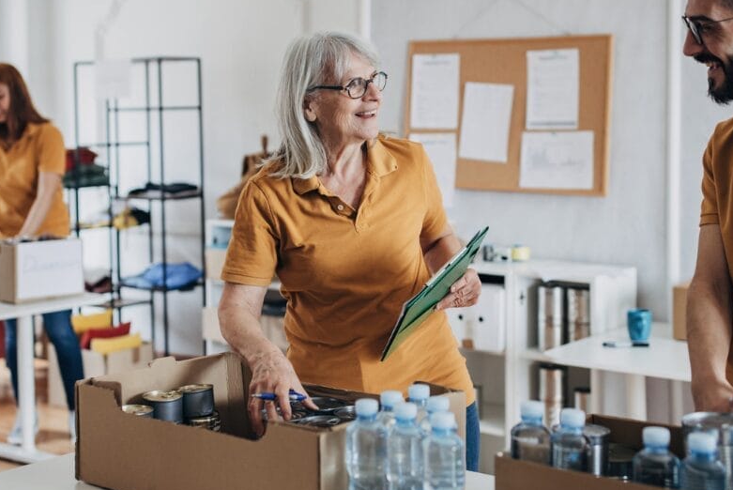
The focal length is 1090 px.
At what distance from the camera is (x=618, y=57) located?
4.40m

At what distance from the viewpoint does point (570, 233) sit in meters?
4.59

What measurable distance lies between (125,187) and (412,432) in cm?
552

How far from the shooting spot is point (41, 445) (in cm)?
485

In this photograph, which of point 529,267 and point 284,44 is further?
point 284,44

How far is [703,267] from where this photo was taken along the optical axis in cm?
199

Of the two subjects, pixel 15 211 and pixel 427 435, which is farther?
pixel 15 211

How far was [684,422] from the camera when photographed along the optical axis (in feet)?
4.77

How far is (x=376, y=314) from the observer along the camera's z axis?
87.0 inches

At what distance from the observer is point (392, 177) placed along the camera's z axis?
227 cm

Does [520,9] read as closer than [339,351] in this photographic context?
No

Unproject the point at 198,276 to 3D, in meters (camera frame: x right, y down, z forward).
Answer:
(-0.91, 0.17, 5.88)

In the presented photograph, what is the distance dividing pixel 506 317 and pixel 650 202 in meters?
0.74

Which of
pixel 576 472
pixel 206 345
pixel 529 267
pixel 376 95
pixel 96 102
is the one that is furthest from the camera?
pixel 96 102

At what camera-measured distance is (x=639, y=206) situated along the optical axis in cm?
439

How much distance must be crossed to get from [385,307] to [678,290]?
2119 mm

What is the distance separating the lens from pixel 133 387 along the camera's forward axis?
1.87 metres

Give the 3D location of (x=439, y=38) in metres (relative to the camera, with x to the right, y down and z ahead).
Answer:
(0.32, -0.91, 4.86)

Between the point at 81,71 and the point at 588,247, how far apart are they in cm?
373

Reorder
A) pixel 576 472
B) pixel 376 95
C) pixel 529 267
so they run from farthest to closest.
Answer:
pixel 529 267, pixel 376 95, pixel 576 472

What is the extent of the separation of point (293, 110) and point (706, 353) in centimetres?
93

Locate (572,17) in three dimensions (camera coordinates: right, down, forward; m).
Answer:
(0.84, -0.93, 4.49)

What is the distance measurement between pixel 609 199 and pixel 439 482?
10.5ft
